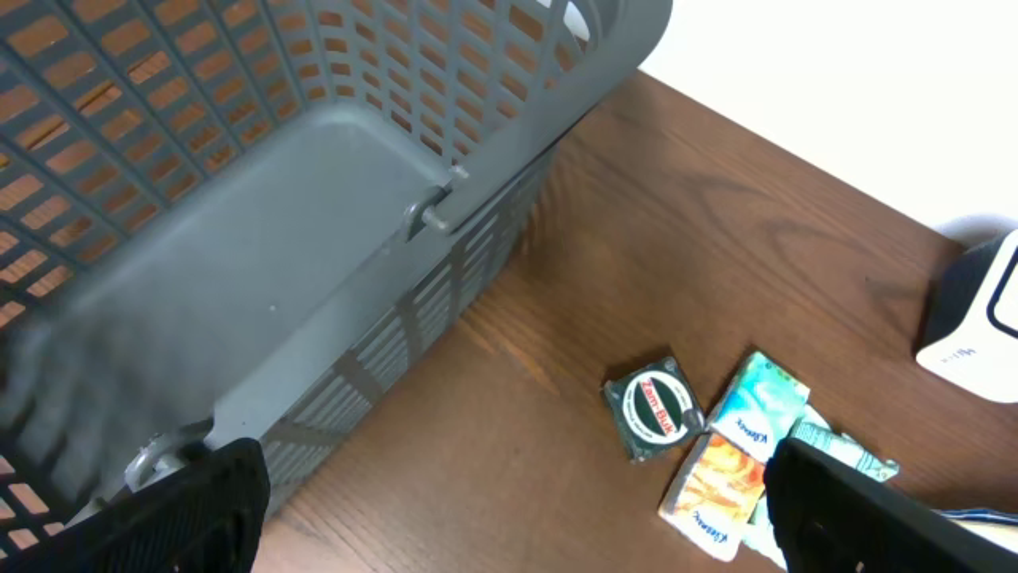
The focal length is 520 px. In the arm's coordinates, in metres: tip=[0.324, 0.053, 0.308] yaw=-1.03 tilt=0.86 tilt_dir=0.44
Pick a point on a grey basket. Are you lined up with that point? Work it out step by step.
Grey basket: at (277, 153)
Spot straight below the gripper: (462, 497)
Offset right in the image ≈ -0.173 m
Offset up in the image ≈ 0.277 m
Image right, in the arm's axes = (cos(yaw), sin(yaw)) = (cos(-1.03), sin(-1.03)) = (0.515, -0.857)
Image up, in the arm's axes = (-sin(yaw), cos(yaw)) = (0.857, 0.515)
Move = offset right × image right + offset up × image up = -0.173 × (0.515, -0.857) + 0.277 × (0.857, 0.515) = (0.148, 0.291) m
Goal = tip + move = (0.324, 0.053) + (0.148, 0.291) = (0.472, 0.344) m
Length of the move = √(0.148² + 0.291²) = 0.326 m
Lined up (within 0.02 m)? 0.326 ≥ 0.02, so no
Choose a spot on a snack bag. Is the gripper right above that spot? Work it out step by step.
Snack bag: at (716, 491)
Spot straight below the gripper: (462, 497)
Offset right in the image ≈ 0.184 m
Offset up in the image ≈ 0.005 m
Image right, in the arm's axes = (cos(yaw), sin(yaw)) = (cos(-1.03), sin(-1.03)) = (0.515, -0.857)
Image up, in the arm's axes = (-sin(yaw), cos(yaw)) = (0.857, 0.515)
Move = offset right × image right + offset up × image up = 0.184 × (0.515, -0.857) + 0.005 × (0.857, 0.515) = (0.099, -0.155) m
Goal = tip + move = (0.324, 0.053) + (0.099, -0.155) = (0.423, -0.102) m
Length of the move = √(0.099² + (-0.155)²) = 0.184 m
Lined up (within 0.02 m)? 0.184 ≥ 0.02, so no
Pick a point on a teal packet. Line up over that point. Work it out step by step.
Teal packet: at (754, 416)
Spot straight below the gripper: (462, 497)
Offset right in the image ≈ 0.222 m
Offset up in the image ≈ 0.058 m
Image right, in the arm's axes = (cos(yaw), sin(yaw)) = (cos(-1.03), sin(-1.03)) = (0.515, -0.857)
Image up, in the arm's axes = (-sin(yaw), cos(yaw)) = (0.857, 0.515)
Move = offset right × image right + offset up × image up = 0.222 × (0.515, -0.857) + 0.058 × (0.857, 0.515) = (0.164, -0.160) m
Goal = tip + move = (0.324, 0.053) + (0.164, -0.160) = (0.488, -0.107) m
Length of the move = √(0.164² + (-0.160)²) = 0.229 m
Already lined up (within 0.02 m)? 0.229 ≥ 0.02, so no
